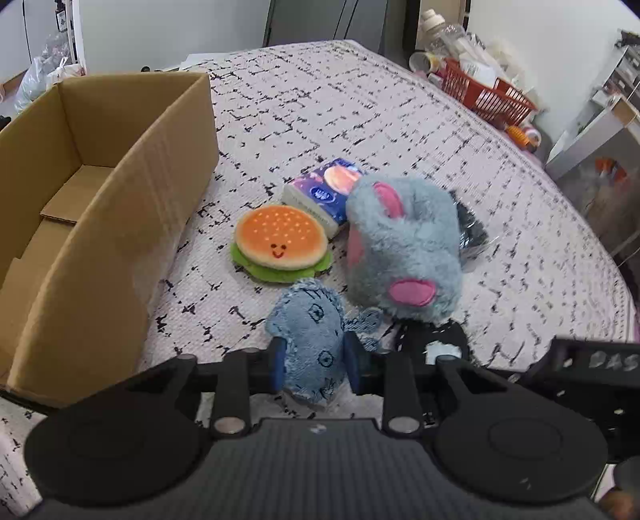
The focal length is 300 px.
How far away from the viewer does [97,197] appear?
0.085m

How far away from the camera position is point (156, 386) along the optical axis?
76 mm

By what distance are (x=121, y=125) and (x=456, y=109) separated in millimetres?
453

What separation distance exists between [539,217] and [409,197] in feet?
0.837

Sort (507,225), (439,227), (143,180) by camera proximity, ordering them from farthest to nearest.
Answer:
(507,225) → (439,227) → (143,180)

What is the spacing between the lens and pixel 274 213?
0.607 feet

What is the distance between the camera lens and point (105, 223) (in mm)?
93

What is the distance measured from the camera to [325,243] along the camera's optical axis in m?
0.184

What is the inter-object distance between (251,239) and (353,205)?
0.204 ft

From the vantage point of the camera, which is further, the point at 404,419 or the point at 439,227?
the point at 439,227

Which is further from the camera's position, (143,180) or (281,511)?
(143,180)

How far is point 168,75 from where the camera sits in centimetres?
14.7

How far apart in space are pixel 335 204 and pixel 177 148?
0.112 metres

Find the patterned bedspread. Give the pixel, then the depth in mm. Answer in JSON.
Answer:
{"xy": [399, 132], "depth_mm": 315}

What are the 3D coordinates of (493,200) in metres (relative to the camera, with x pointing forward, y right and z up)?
(0.291, 0.201, 0.076)

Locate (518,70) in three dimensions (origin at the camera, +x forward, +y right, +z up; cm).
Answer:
(58.5, 59.9, 58.8)

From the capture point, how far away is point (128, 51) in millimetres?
768

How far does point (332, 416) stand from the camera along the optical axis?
0.148m
